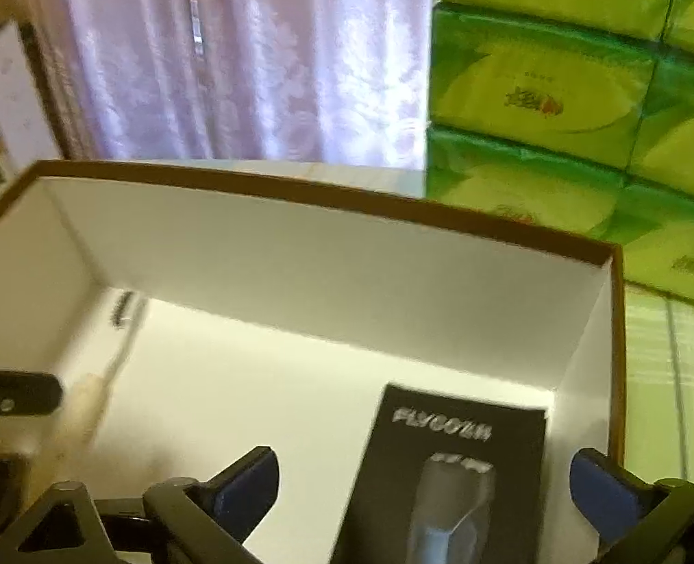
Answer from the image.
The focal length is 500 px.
Q1. distance camera the shaver pack at x=454, y=495
(Unit: m) Roughly is fine.
A1. 0.19 metres

Q2. Given 0.3 metres, is the box at x=615, y=365 nearer the camera than that? (yes/no)
A2. yes

Q3. Quick one: depth of the blurred toothbrush at x=105, y=365, in m? Roughly is fine.
A3. 0.31 metres

Q4. In this picture, how far from the camera is the spot at pixel x=315, y=10, in m? Roughly is fine.
A4. 1.12 metres

Q5. Quick one: the spot at pixel x=112, y=222 nearer the lens than the spot at pixel x=426, y=281? (yes/no)
A5. no

Q6. Tell me which of the spot at pixel x=453, y=308 and the spot at pixel x=595, y=319 sits nearer to the lens.
A6. the spot at pixel x=595, y=319

